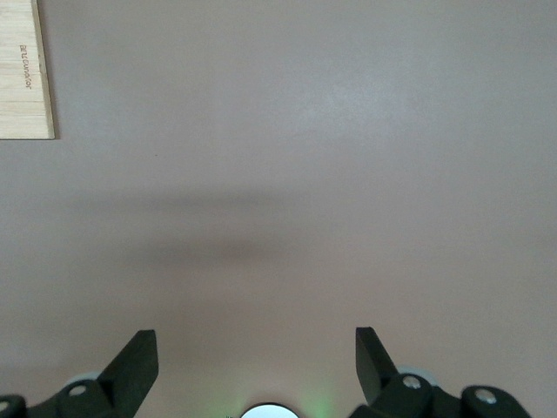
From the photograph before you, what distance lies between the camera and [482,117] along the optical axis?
574 mm

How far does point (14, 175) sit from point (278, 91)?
0.52 m

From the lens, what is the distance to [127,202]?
62.8 centimetres

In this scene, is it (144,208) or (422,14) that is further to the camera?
(144,208)

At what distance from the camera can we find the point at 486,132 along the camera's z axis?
57.8cm

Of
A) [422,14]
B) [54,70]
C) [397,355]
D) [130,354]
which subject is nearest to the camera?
[130,354]

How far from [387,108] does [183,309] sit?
0.54 metres

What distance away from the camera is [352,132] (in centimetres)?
58.8

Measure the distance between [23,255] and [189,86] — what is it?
0.47 metres

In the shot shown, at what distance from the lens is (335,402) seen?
2.264ft

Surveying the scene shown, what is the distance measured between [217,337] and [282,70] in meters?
0.52

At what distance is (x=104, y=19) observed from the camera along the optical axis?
1.866 ft

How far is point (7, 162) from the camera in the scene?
0.62 meters

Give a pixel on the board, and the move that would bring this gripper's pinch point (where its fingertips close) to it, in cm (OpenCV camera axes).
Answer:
(25, 70), offset (-42.9, -30.2, 41.2)

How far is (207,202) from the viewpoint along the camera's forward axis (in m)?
0.62

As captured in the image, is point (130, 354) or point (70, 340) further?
point (70, 340)

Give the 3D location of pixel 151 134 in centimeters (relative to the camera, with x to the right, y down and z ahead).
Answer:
(-23.1, -13.6, 60.3)

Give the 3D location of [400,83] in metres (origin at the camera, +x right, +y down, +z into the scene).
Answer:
(0.204, -0.216, 0.569)
